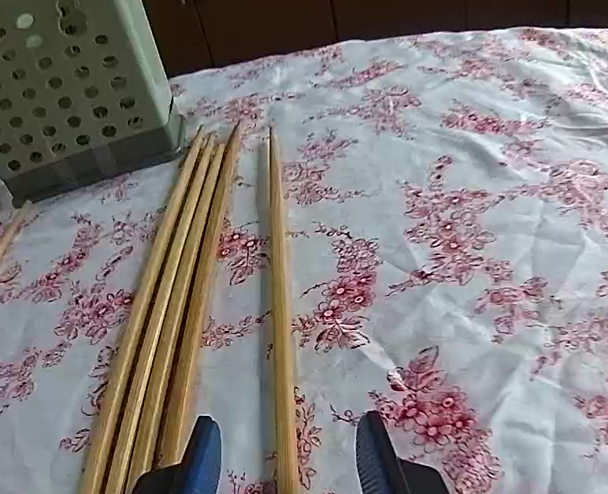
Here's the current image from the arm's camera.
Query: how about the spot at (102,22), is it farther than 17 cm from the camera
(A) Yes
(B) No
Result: A
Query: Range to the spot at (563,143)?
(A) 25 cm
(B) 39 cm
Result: A
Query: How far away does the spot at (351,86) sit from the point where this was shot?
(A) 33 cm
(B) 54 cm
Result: A
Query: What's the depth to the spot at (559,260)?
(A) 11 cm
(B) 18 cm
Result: B
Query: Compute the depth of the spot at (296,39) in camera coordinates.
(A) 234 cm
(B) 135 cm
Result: B
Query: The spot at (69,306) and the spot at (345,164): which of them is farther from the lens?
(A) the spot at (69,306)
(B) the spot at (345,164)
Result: B
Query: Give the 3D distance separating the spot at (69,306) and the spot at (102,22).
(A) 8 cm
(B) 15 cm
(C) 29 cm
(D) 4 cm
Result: B
